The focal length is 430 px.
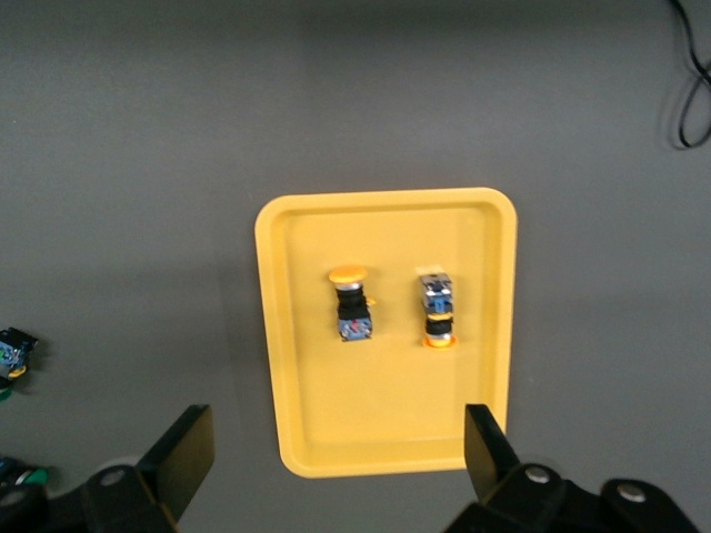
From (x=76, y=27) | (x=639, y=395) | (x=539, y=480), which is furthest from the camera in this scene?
(x=639, y=395)

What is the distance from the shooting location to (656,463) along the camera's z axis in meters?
0.553

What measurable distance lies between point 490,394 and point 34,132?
1.848 ft

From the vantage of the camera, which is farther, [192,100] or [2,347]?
[2,347]

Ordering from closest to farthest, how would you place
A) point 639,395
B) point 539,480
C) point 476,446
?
point 539,480
point 476,446
point 639,395

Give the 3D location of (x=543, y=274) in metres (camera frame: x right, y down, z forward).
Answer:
(0.209, 0.008, 0.484)

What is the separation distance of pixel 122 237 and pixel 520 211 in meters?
0.429

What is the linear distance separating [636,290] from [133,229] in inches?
22.25

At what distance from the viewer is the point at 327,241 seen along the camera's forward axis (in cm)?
46.6

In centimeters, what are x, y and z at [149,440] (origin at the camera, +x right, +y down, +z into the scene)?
(-25.7, 21.1, 52.3)

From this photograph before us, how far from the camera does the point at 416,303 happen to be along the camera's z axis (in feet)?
1.599

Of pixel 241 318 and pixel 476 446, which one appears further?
pixel 241 318

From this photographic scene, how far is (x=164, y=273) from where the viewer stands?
0.471 metres

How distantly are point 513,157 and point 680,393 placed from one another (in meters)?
0.369

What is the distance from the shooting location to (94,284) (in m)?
0.471

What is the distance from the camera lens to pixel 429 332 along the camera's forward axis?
46.4 cm

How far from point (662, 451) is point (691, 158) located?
368 mm

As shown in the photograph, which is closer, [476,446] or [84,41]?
[476,446]

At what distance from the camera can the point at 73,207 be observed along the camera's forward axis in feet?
1.474

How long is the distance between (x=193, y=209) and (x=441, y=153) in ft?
0.875

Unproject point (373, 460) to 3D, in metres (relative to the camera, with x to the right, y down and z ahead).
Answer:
(0.018, 0.231, 0.515)

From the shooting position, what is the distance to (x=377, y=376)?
0.509 metres

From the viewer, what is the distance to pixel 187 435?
0.424 ft
